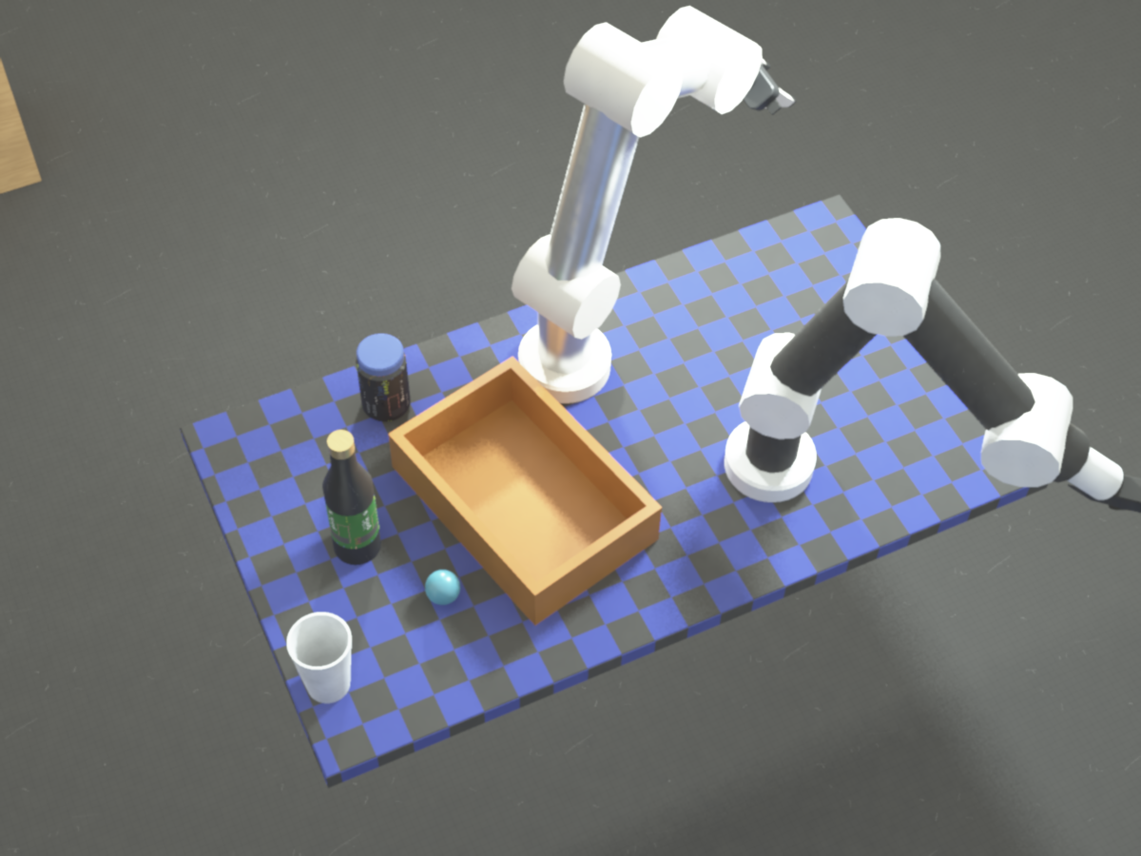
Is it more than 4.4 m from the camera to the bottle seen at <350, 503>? nope
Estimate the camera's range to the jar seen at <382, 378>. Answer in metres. roughly 2.24 m
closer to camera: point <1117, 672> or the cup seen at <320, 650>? the cup seen at <320, 650>
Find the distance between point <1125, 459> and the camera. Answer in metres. roughly 3.09 m
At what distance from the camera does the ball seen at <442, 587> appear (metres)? roughly 2.13 m
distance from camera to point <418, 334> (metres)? roughly 3.22 m
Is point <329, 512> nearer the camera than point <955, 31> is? yep
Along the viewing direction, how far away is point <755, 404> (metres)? roughly 2.11 m
